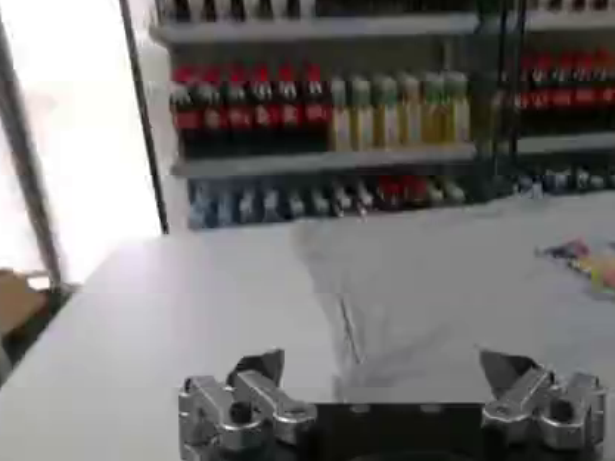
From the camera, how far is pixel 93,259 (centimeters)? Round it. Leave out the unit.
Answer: 215
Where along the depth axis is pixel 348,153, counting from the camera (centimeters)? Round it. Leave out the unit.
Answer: 142
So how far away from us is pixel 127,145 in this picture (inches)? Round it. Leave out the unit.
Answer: 79
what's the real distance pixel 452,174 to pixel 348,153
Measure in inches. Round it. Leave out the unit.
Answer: 18
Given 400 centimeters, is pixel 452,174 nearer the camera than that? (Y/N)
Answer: Y
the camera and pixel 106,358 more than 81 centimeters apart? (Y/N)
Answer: N
